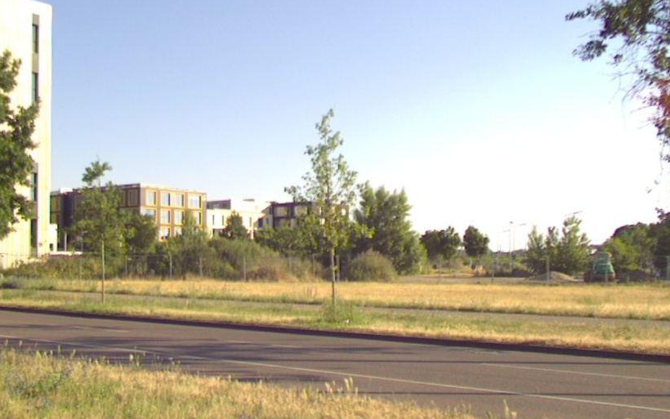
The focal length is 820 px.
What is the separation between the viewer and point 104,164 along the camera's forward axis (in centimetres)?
2641

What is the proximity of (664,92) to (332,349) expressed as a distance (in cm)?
876

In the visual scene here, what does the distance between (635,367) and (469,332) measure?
14.6 ft

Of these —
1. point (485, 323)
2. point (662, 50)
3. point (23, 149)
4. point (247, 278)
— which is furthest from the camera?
point (247, 278)

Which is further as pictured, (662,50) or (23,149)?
(23,149)

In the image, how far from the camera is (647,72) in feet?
60.5

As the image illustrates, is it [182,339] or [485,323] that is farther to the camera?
[485,323]

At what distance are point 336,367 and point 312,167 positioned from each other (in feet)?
30.9

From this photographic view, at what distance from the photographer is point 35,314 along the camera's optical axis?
25.8 metres

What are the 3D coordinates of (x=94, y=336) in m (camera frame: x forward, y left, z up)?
(17.76, 5.41, -2.76)

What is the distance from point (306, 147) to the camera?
20678mm

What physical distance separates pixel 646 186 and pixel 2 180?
85.6 ft

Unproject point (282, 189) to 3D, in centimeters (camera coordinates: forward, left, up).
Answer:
(2043, 135, 49)

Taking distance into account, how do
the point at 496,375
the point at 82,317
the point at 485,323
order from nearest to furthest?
the point at 496,375 → the point at 485,323 → the point at 82,317

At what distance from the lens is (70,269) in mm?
65094

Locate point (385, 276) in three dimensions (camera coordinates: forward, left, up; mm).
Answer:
(67319, -3912, -5342)

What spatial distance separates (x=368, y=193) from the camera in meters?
21.3

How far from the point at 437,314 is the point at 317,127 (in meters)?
7.71

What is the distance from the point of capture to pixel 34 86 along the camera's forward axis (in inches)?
2727

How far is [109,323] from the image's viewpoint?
23.1 m

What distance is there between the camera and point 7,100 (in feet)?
111

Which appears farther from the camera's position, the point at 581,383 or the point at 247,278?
the point at 247,278

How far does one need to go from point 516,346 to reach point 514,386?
5.92 metres
